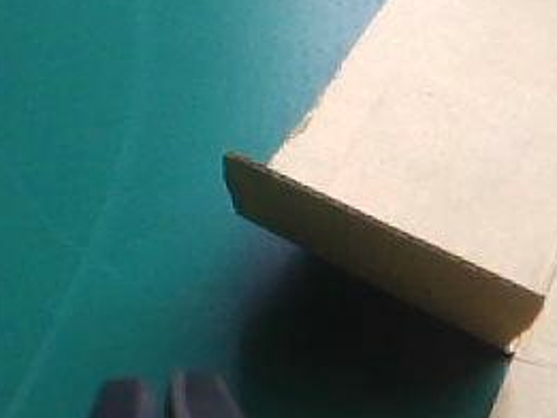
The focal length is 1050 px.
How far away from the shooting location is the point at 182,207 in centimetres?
40.1

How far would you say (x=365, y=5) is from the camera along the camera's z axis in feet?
1.625

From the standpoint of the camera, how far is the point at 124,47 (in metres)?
0.488

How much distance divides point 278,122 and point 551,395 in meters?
0.162

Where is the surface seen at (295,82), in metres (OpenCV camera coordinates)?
(0.007, -0.055, 0.456)

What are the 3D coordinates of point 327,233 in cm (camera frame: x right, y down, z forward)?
(1.5, 0.8, 33.3)

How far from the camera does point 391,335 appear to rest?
0.348 meters

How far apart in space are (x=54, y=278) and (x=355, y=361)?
114 millimetres

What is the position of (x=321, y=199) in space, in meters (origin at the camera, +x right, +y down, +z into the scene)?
(0.012, -0.003, 0.312)

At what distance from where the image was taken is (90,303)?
368 millimetres

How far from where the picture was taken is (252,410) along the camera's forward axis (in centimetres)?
33.0

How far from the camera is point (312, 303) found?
1.183 feet

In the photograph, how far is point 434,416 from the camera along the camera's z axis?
324mm

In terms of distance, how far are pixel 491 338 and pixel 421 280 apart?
0.097ft

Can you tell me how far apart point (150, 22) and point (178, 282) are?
0.177 metres

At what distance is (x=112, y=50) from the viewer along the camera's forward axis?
0.487 metres
